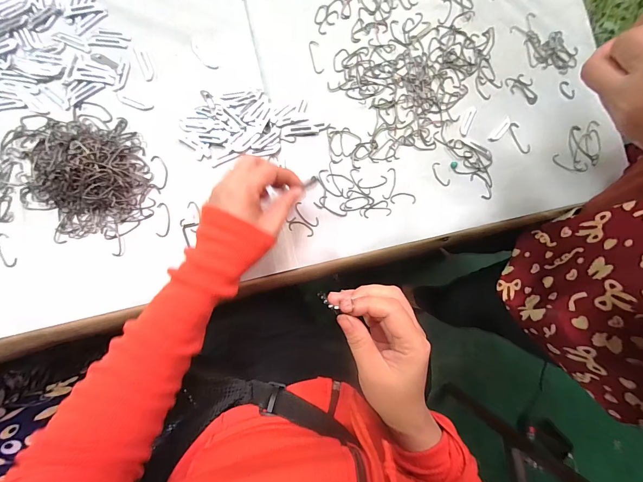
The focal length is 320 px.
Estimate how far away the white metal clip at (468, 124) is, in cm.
40.7
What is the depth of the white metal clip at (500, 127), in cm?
41.2
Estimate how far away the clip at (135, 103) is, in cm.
36.3
